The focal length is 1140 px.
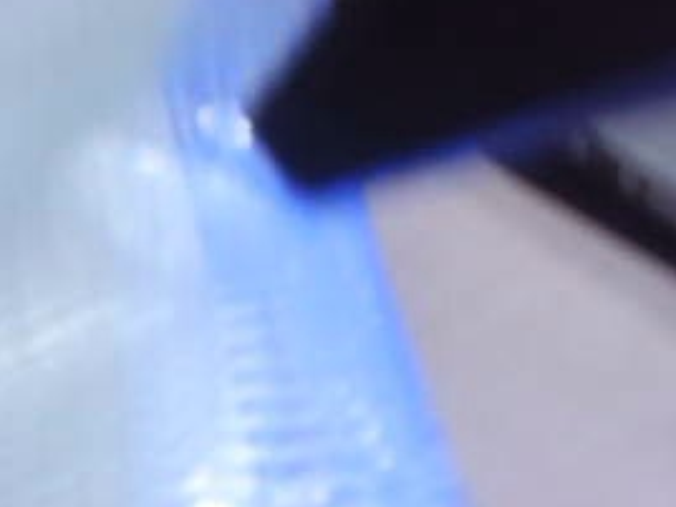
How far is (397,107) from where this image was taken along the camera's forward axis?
10.5 centimetres

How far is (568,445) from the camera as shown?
0.34 metres

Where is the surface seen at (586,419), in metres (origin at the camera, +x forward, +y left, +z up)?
(0.345, -0.071, -0.049)

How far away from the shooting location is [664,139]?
40.8 centimetres

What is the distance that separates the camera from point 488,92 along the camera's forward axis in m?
0.10

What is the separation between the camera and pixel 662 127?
41.4cm

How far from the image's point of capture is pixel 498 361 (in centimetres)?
35.8

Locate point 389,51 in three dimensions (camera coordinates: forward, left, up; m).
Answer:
(0.104, -0.004, 0.018)

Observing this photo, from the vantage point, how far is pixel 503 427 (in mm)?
339

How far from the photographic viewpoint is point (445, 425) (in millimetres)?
337

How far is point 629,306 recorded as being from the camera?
0.38 m
